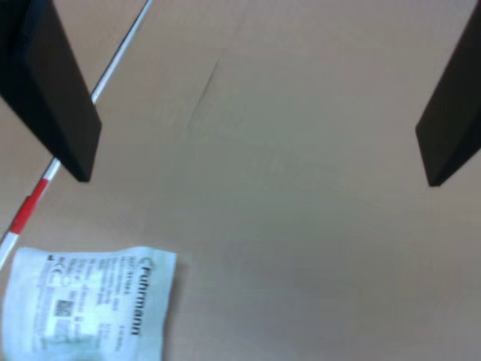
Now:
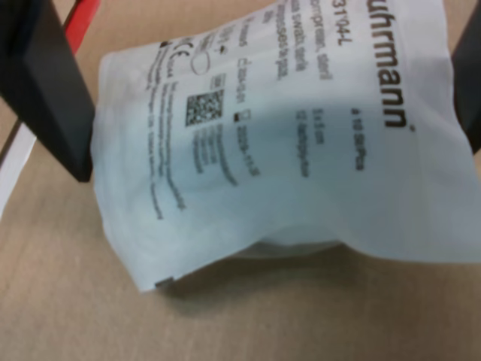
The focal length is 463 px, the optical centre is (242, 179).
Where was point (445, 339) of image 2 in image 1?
out of view
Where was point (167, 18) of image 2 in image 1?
[72, 214]
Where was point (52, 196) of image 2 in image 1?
out of view
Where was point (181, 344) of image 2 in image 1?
out of view
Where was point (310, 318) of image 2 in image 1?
out of view
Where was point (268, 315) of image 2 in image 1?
out of view
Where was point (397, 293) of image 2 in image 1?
out of view
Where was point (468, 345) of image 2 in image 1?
out of view
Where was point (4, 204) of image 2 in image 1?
out of view
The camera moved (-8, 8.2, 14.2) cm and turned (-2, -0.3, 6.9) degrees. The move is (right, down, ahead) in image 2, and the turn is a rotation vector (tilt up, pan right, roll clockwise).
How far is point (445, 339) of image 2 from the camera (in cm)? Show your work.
In image 1: out of view, so can't triangulate
Depth ≈ 11.3 cm
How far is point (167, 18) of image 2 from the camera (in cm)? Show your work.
In image 1: (72, 214)
Lens distortion: small
Without the rotation = (72, 214) rotated by (2, 0.3, -6.9) degrees = (80, 218)
Parallax in y = 218 − 18 = 200 px
Pixels from centre = 218 − 179 = 39 px
Depth = (focal length × move down − pixels from centre × move ahead) / parallax = (463 × 8.2 − 39 × 14.2) / 200 = (3796.6 − 553.8) / 200 = 3242.8 / 200 = 16.2 cm
